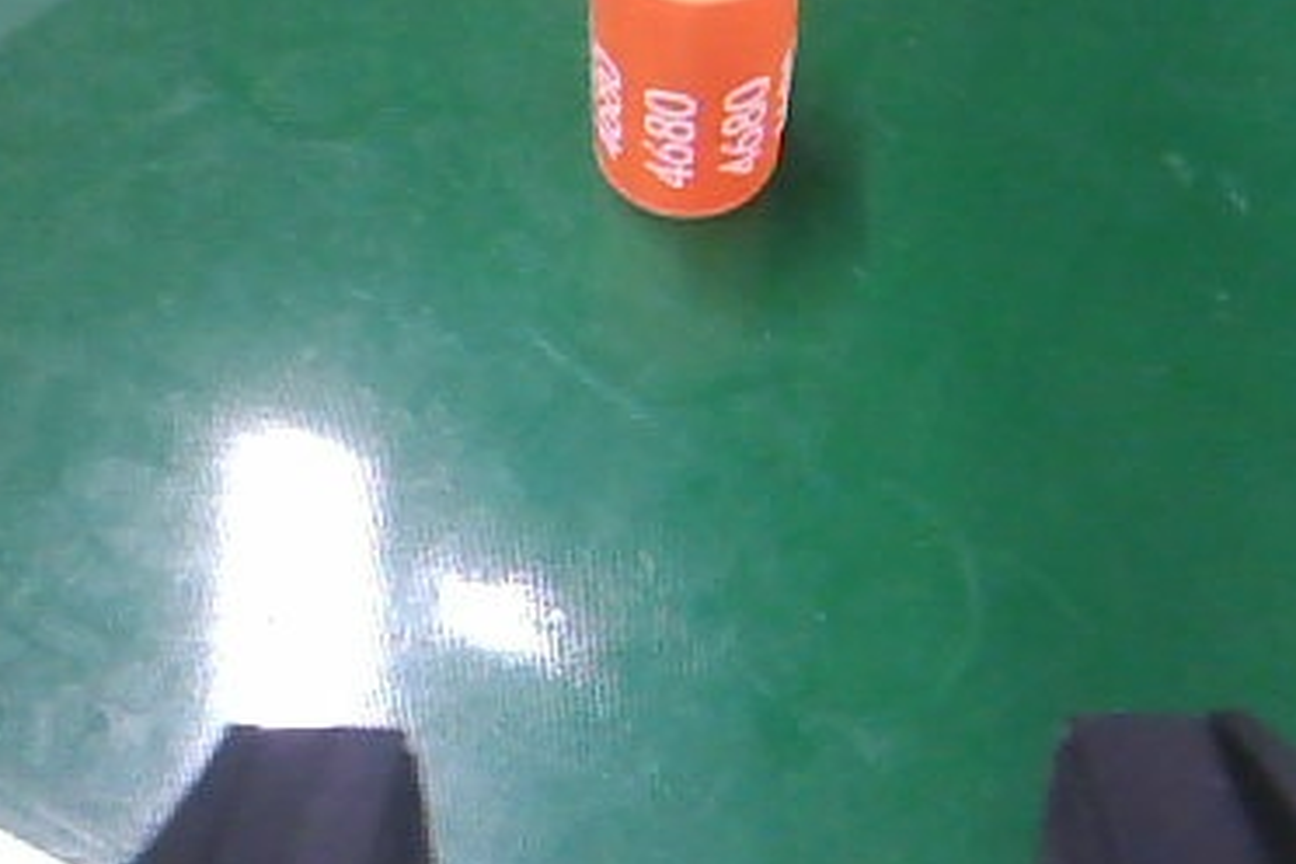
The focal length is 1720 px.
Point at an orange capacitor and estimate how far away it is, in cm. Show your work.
Position in the image: (691, 22)
Edge pixels: (590, 24), (799, 24)
Size in the image = 799 - 590 = 209 px
True size: about 4.3 cm
Distance = focal length * true size / size in the image = 1720 * 4.3 / 209 = 35.4 cm
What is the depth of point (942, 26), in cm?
43.8
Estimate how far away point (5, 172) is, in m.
0.400
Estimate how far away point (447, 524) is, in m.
0.365
